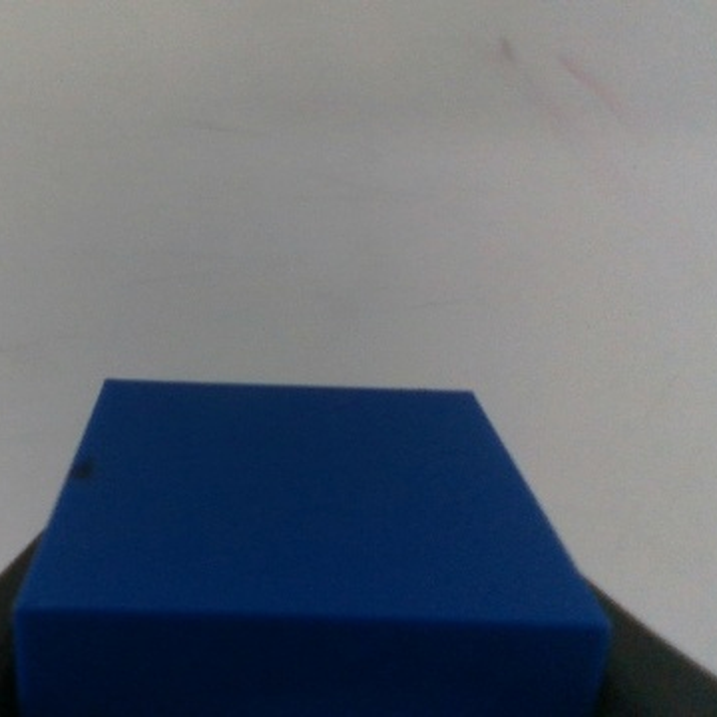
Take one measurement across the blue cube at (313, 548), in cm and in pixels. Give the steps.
True size: about 5.8 cm
Edges: (38, 548), (562, 548)
Size in pixels = 562 - 38 = 524 px
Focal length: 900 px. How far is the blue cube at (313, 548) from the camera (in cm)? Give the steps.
Distance = focal length * true size / size in pixels = 900 * 5.8 / 524 = 10.0 cm
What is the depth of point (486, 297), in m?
0.243
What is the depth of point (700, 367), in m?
0.244
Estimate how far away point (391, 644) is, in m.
0.086
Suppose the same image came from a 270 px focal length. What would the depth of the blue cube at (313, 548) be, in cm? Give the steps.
Distance = focal length * true size / size in pixels = 270 * 5.8 / 524 = 3.0 cm
